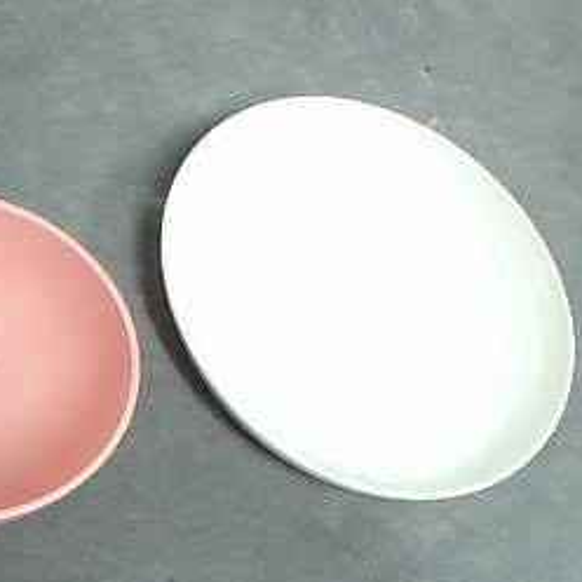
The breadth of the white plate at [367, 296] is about 8 inches.
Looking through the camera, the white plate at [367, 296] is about 19 inches away.
